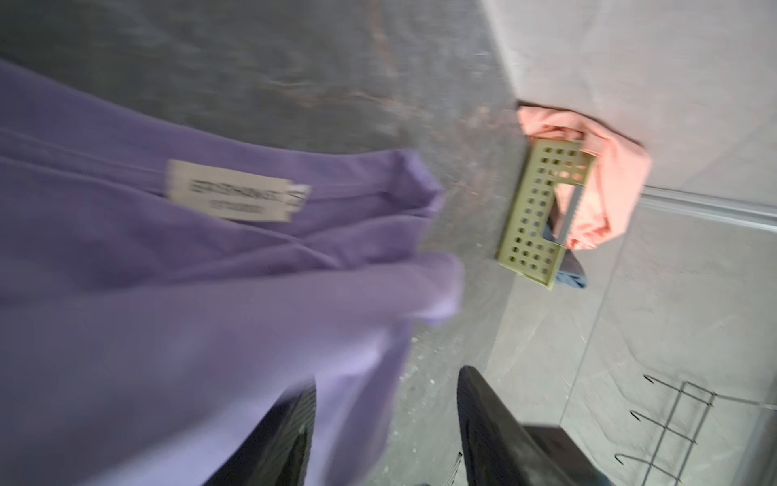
What depth would a depth sensor at the camera report for the green perforated basket at pixel x=535, y=211?

39.9 cm

Is the green perforated basket at pixel x=535, y=211 leftward or rightward of the gripper?

Right

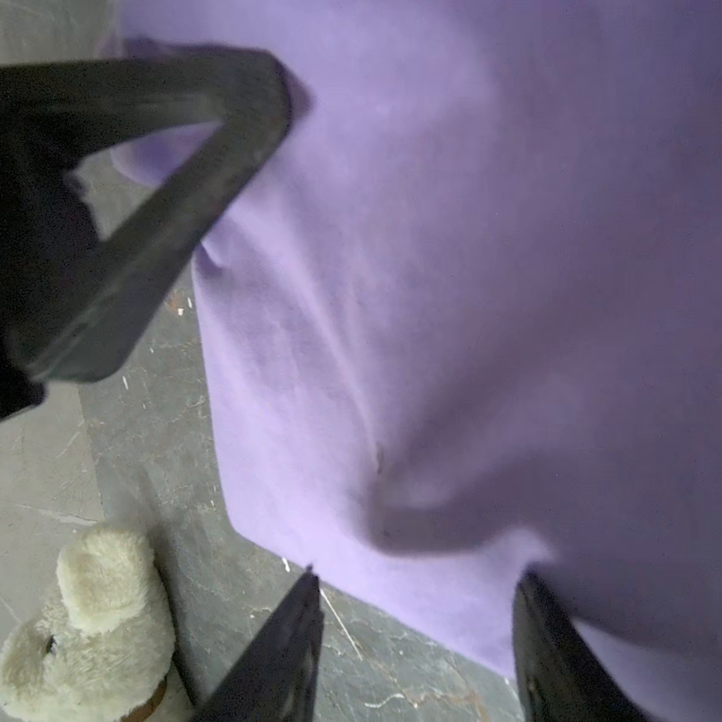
What depth would a depth sensor at the camera report for the cream plush dog at pixel x=95, y=624?

28.9 cm

Is the cream plush dog at pixel x=95, y=624 leftward or rightward of the gripper?

Left

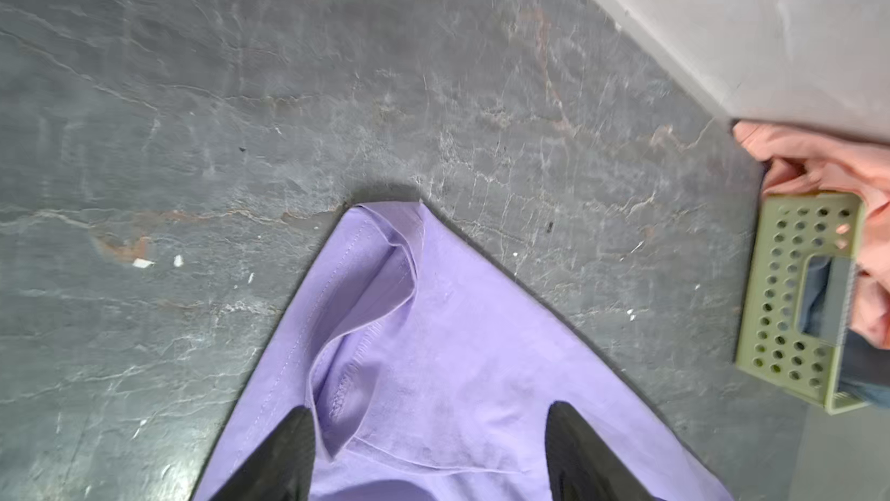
What depth would a depth sensor at the camera report for the crumpled purple t-shirt at pixel x=435, y=342?

24.3 cm

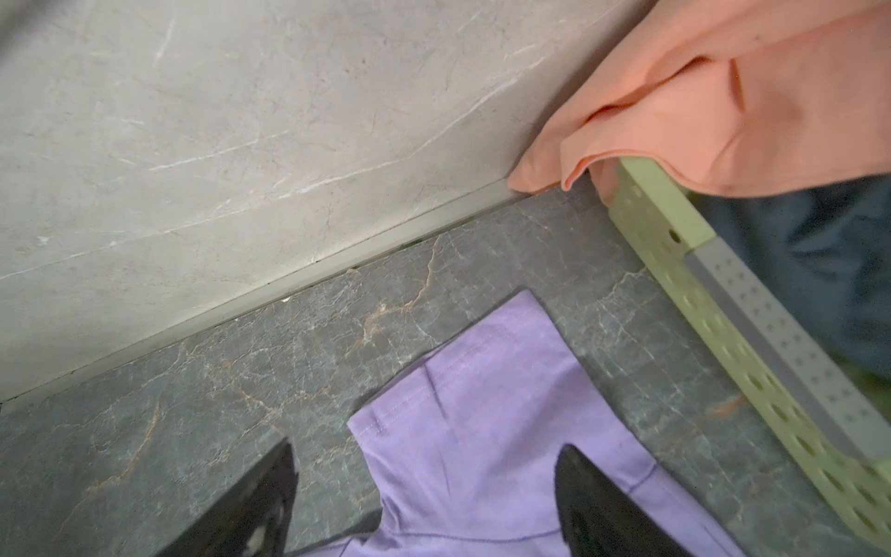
What depth would a depth sensor at the camera report for the salmon-orange t-shirt at pixel x=724, y=97?

13.9 cm

